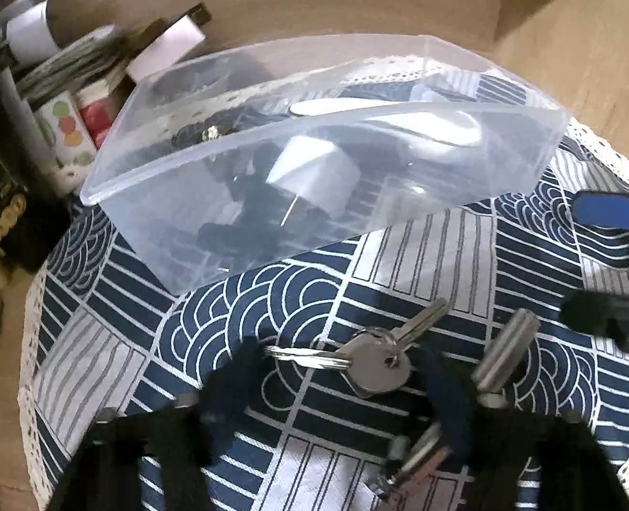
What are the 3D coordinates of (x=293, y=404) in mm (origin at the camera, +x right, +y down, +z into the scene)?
(-9, 59, 107)

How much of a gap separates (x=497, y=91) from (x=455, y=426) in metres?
0.223

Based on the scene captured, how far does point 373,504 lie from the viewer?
0.079 m

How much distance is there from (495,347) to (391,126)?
9.7 centimetres

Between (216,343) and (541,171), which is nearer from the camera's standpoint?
(216,343)

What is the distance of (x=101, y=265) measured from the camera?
5.97 inches

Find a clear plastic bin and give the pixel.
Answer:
(508, 150)

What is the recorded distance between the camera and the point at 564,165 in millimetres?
201

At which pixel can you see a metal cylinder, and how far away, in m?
(508, 346), 0.096 m

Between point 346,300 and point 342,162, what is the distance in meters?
0.061

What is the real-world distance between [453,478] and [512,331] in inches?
2.61

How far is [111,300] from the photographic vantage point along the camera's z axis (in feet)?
0.450

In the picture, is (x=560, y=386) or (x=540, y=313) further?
(x=540, y=313)

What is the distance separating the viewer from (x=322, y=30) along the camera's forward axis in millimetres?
276

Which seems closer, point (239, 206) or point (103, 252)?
point (239, 206)

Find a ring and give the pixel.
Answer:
(389, 333)

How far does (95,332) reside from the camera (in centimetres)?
12.6

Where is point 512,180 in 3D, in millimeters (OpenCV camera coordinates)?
(129, -52, 159)

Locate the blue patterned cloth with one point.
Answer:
[263, 303]

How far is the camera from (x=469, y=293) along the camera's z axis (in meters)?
0.131

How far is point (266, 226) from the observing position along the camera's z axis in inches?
4.88
